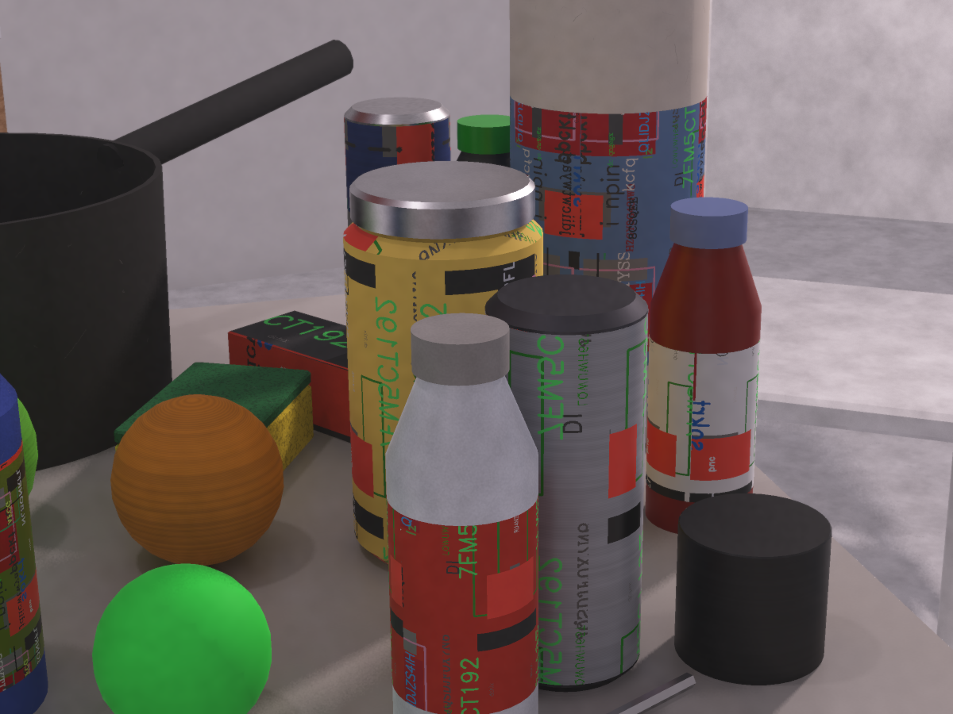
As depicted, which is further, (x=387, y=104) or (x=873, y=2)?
(x=873, y=2)

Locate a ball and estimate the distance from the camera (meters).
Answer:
[182,644], 0.520 meters

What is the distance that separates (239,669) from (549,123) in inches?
12.00

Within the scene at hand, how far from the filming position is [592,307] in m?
0.540

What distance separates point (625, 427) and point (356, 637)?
0.137 meters

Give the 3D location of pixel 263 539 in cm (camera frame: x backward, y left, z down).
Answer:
(-69.2, 8.7, 7.4)

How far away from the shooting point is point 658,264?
0.752m

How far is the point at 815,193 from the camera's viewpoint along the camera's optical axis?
81.98 inches

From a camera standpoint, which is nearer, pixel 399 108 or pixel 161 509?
pixel 161 509

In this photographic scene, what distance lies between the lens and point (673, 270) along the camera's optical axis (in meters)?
0.667

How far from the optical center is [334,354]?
0.794m

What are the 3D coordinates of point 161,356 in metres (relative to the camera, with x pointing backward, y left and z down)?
(-0.818, 0.151, 0.000)

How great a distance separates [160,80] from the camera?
3541 mm

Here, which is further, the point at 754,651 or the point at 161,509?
the point at 161,509

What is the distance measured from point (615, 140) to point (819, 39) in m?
1.369

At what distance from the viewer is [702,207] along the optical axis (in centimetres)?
66.6

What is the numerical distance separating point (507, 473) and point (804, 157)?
163.1 cm

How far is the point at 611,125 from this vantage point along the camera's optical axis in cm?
72.6
